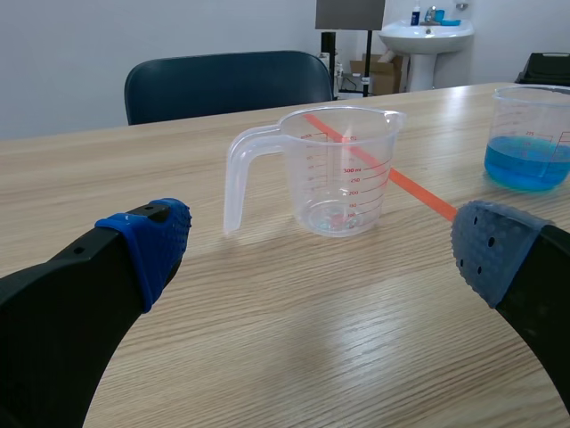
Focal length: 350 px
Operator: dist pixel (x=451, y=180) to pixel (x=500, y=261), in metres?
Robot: 0.314
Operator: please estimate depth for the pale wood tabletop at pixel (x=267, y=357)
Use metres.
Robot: 0.193
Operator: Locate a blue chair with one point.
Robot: (x=223, y=86)
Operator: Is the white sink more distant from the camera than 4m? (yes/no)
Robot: no
